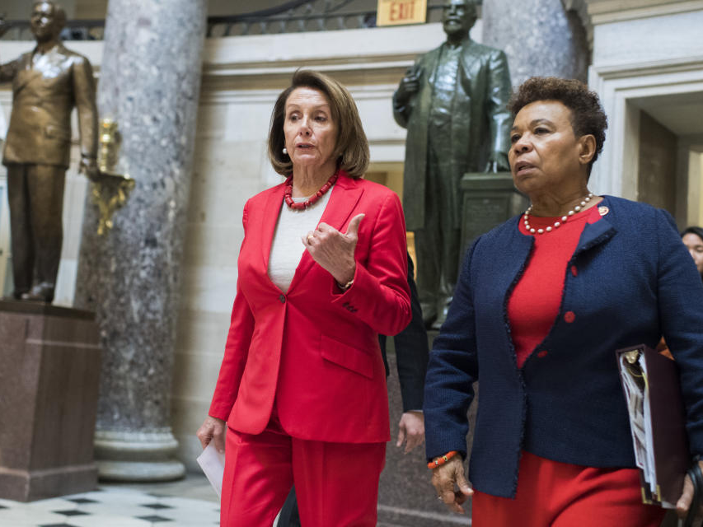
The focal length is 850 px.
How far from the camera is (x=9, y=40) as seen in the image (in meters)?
9.02

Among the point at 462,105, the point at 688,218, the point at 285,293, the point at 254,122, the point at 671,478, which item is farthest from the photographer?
the point at 254,122

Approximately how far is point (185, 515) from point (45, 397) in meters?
1.22

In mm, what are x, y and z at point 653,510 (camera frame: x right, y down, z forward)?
(594, 488, 1678)

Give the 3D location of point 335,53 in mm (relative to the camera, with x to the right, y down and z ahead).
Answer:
(-143, -1923, 7765)

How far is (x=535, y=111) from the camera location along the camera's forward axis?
1923mm

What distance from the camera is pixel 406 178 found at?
16.4 feet

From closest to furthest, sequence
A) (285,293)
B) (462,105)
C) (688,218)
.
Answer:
(285,293), (462,105), (688,218)

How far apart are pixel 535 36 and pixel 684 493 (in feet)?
16.5

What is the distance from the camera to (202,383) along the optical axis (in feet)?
25.8

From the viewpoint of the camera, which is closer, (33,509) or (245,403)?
(245,403)

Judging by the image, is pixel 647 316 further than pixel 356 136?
No

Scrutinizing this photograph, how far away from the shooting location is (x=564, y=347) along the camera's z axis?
176cm

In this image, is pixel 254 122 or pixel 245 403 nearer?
pixel 245 403

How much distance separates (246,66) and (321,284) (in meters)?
6.32

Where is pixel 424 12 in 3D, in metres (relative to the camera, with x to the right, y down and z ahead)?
(0.65, -2.23, 7.57)

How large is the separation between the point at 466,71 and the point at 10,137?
132 inches

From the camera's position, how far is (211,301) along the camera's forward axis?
26.1 feet

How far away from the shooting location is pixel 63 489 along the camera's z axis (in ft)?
19.1

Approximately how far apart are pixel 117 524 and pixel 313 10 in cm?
566

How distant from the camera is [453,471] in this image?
6.11 ft

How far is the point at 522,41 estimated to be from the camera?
616 centimetres

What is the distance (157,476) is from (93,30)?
5.60m
